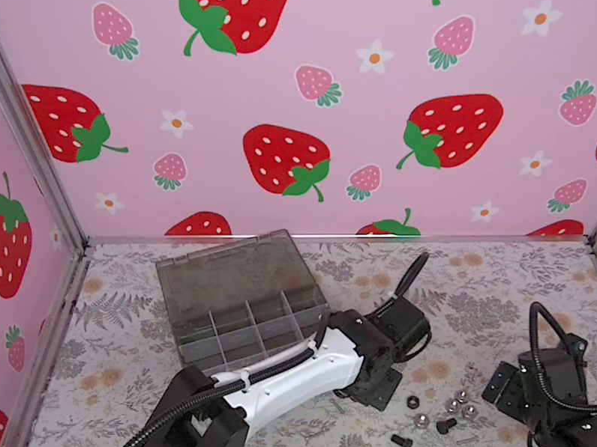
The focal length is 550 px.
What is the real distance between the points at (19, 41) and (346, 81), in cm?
56.2
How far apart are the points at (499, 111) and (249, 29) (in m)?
0.485
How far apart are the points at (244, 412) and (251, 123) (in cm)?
69.9
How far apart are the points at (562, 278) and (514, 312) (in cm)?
16.4
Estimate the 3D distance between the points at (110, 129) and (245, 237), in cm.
36.5
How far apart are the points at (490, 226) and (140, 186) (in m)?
0.780
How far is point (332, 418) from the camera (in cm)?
96.5
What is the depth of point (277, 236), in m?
1.234
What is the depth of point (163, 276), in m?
1.156
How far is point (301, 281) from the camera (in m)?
1.143
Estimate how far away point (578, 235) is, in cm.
126.4
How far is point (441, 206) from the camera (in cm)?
120.2
